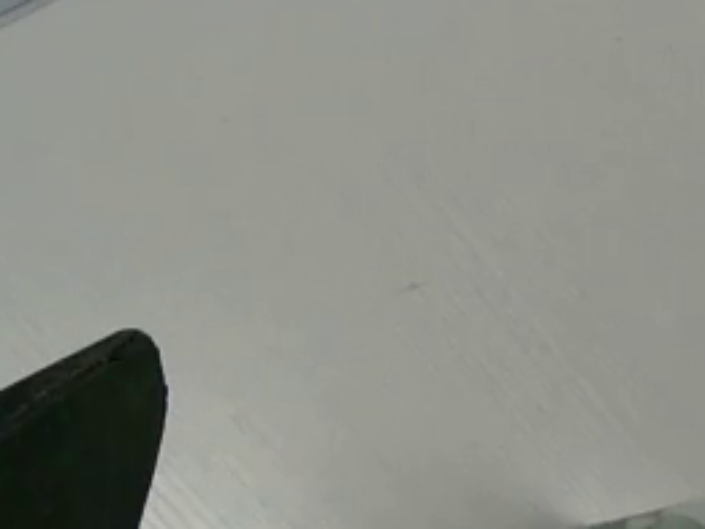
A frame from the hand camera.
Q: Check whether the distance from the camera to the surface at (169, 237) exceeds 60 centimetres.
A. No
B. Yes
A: A
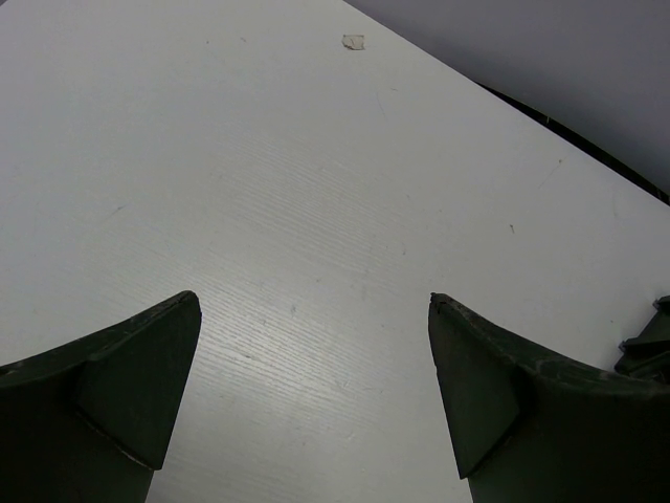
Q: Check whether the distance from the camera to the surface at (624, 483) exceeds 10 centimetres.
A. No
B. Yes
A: A
